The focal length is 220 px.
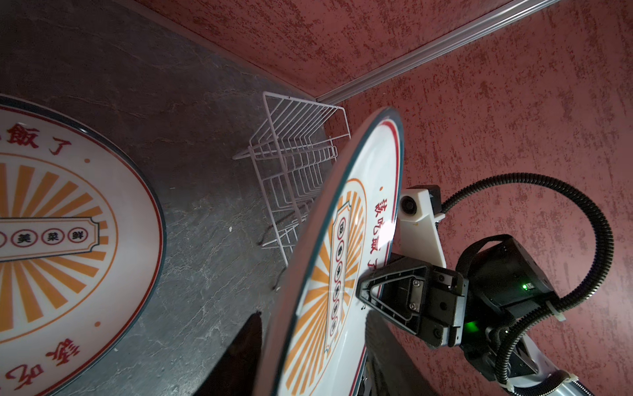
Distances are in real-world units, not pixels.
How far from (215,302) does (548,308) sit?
384 millimetres

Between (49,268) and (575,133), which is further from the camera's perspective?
(575,133)

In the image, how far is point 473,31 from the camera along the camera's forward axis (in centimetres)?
57.0

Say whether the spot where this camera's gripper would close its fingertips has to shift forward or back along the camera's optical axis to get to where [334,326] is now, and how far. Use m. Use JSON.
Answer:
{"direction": "forward", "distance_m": 0.057}

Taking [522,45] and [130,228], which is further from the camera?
[522,45]

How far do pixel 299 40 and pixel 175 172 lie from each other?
34.9 cm

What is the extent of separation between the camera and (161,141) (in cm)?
27.9

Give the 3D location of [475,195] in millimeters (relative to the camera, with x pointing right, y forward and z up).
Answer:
(453, 625, 3)

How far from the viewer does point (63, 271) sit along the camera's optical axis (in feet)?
0.599

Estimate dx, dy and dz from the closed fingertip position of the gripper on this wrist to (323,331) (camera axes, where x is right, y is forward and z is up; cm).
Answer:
(0.7, 3.8, -2.4)

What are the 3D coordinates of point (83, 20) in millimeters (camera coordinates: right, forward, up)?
(-241, 232, 172)

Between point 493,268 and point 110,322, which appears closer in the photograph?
point 110,322

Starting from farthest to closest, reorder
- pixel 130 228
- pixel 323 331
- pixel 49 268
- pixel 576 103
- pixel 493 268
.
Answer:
pixel 576 103
pixel 493 268
pixel 130 228
pixel 49 268
pixel 323 331

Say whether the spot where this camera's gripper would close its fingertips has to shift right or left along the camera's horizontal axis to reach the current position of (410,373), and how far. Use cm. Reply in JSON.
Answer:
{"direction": "right", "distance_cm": 2.8}

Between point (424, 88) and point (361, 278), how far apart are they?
64.6 centimetres

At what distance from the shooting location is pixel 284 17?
0.385 m

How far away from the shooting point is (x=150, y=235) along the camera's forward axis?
0.230m

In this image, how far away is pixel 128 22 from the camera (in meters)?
0.270

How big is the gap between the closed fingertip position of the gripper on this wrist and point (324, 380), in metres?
0.074

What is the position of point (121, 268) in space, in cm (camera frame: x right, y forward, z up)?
(-18.4, 21.3, -6.4)

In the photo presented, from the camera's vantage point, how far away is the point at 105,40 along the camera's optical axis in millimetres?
246

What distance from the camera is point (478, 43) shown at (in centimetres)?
58.2

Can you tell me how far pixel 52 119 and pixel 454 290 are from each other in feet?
1.245

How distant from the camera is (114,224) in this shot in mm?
217

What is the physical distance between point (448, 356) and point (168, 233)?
86.9 centimetres

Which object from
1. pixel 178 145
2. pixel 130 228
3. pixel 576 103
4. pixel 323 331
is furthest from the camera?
pixel 576 103

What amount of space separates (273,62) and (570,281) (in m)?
0.880
